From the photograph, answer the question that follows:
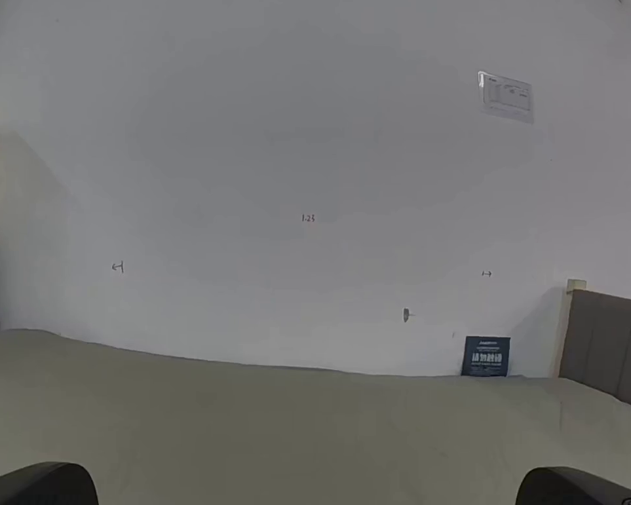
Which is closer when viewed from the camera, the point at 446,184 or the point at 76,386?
the point at 76,386

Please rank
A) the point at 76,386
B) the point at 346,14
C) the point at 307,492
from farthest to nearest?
the point at 346,14, the point at 76,386, the point at 307,492

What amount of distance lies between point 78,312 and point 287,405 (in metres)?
0.874

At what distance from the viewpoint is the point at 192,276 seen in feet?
3.801

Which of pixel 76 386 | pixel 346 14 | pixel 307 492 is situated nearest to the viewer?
pixel 307 492

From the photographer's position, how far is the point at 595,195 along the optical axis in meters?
1.154

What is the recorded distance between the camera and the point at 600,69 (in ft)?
3.744

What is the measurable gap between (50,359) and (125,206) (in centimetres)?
55.6

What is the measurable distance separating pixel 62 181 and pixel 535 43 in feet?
6.075

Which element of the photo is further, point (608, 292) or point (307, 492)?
point (608, 292)

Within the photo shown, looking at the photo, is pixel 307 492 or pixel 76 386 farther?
pixel 76 386

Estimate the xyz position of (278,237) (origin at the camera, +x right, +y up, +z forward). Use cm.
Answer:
(-11.6, 4.8, 115.8)

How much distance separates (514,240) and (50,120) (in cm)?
176.2

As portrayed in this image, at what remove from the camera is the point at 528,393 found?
909 millimetres

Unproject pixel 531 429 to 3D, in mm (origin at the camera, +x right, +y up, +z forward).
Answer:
(489, -386, 681)

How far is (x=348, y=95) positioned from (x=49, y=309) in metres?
1.315

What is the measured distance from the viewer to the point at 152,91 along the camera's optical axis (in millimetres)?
1153

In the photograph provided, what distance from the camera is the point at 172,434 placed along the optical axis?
604 millimetres

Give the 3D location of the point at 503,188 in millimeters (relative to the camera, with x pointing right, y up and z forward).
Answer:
(636, 225, 1157)

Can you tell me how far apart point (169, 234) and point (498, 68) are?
1287 mm

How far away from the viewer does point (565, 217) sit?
1156mm

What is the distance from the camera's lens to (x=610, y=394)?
2.525 ft

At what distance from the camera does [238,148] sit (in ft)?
3.792
